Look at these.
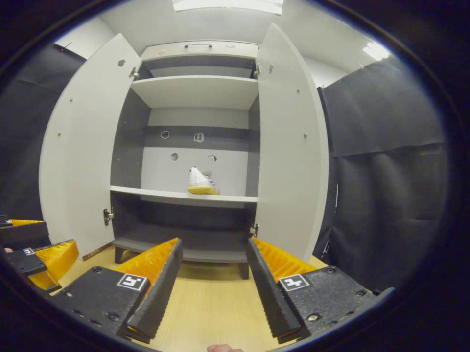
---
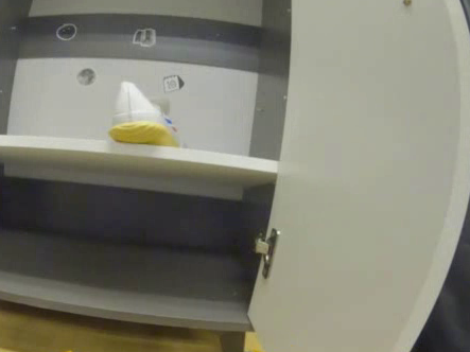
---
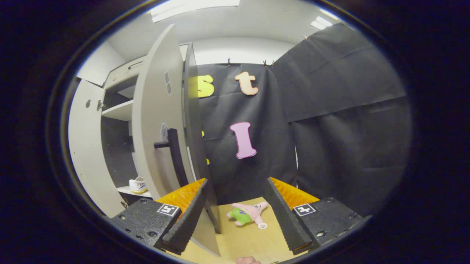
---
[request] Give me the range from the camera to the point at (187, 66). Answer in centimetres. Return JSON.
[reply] {"estimate_cm": 34.1}
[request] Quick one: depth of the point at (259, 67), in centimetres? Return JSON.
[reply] {"estimate_cm": 102.7}
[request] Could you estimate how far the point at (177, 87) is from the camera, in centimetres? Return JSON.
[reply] {"estimate_cm": 28.6}
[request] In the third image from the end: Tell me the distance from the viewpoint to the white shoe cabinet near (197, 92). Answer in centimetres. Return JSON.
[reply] {"estimate_cm": 56.4}
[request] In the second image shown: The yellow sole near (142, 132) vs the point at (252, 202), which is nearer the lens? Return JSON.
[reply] {"estimate": "yellow sole near (142, 132)"}
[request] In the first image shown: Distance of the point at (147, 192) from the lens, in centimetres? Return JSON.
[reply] {"estimate_cm": 39.1}
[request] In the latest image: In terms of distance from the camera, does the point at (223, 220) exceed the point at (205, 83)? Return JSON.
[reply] {"estimate": false}
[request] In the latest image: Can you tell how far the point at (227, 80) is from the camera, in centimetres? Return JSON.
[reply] {"estimate_cm": 94.7}
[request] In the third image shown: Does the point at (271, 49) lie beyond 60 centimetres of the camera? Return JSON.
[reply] {"estimate": true}
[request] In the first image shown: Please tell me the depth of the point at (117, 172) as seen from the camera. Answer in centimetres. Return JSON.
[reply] {"estimate_cm": 43.7}
